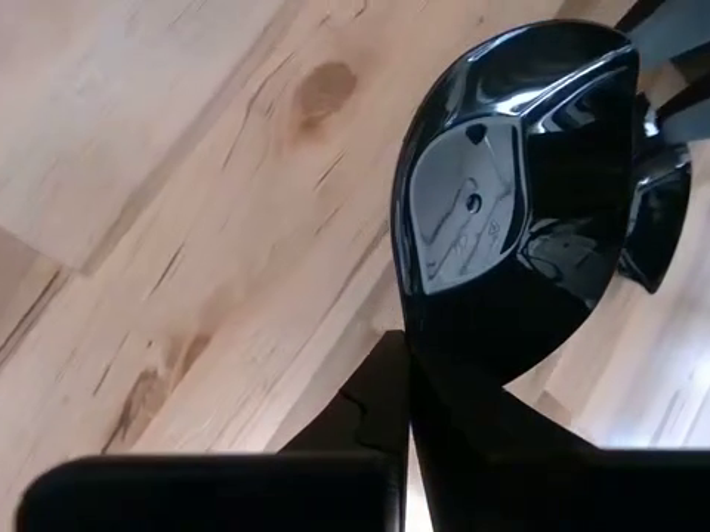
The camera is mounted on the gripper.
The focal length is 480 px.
A string stretched from the point at (x=299, y=217) to the point at (x=438, y=197) would measure 8.8 centimeters.
From where the picture was taken, the point at (x=314, y=39) is about 17.5 centimeters away.
Between the point at (x=561, y=161) and the point at (x=314, y=39), the distance is 10.5 centimeters.
Along the camera's viewing axis, the point at (x=299, y=217) is 18.3 centimeters out.
